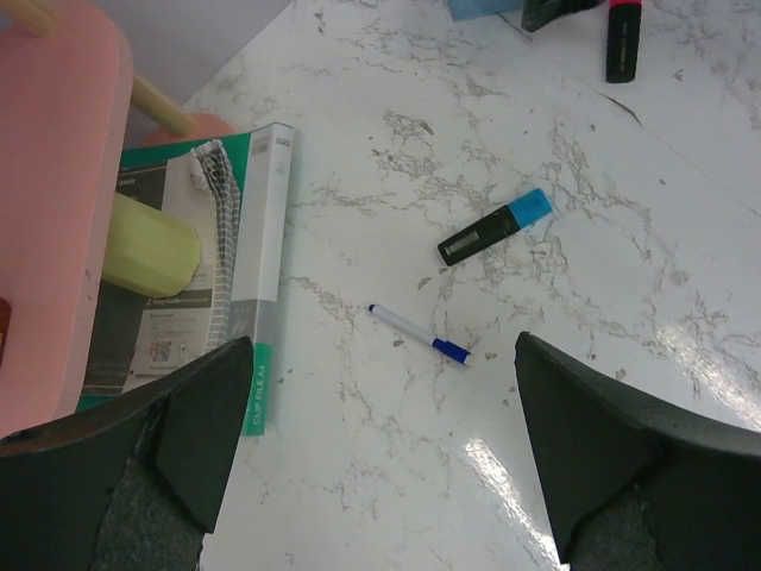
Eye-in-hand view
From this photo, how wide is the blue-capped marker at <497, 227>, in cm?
2.7 cm
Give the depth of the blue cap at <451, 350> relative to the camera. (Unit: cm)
40.8 cm
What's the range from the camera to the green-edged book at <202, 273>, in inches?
18.2 in
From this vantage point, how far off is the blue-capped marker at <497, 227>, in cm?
41.8 cm
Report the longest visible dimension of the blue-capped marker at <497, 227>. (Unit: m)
0.108 m
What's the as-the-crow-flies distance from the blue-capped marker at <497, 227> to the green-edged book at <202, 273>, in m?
0.288 m
